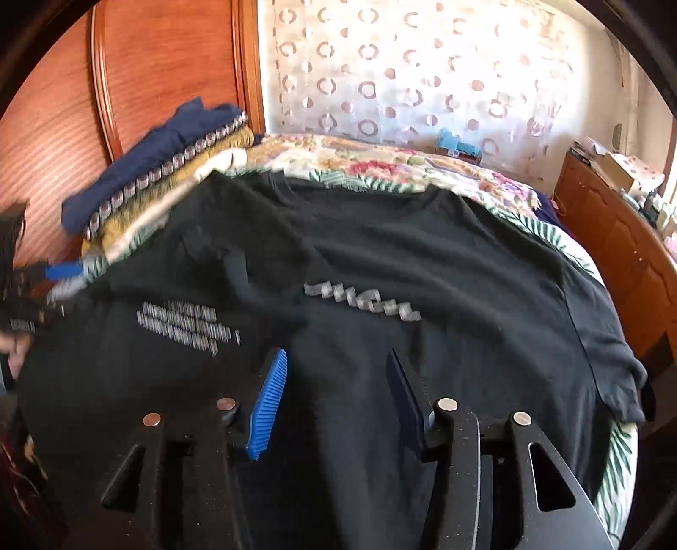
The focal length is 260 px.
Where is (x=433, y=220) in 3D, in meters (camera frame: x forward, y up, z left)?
(0.224, 0.064, -0.087)

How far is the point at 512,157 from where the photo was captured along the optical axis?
1353 mm

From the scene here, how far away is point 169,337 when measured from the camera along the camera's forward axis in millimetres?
142

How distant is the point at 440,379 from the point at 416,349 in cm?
2.2

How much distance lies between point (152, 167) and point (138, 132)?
625 mm

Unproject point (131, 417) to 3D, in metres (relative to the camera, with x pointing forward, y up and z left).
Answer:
(0.101, -0.073, 0.118)

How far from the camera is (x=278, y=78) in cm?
146.8

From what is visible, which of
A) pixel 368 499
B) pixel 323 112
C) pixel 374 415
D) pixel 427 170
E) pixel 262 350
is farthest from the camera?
pixel 323 112

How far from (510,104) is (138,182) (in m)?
1.953

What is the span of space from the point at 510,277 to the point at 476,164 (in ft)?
5.216

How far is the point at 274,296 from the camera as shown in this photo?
16.3cm

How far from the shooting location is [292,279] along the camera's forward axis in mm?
172

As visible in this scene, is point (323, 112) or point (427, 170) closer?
point (427, 170)

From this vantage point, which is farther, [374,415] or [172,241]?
[172,241]

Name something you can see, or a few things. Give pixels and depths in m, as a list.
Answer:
- black T-shirt (423, 253): 0.196 m

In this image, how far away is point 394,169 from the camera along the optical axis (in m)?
0.899

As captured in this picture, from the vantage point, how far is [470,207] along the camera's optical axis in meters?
0.232

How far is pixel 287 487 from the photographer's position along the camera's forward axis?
9.1 cm
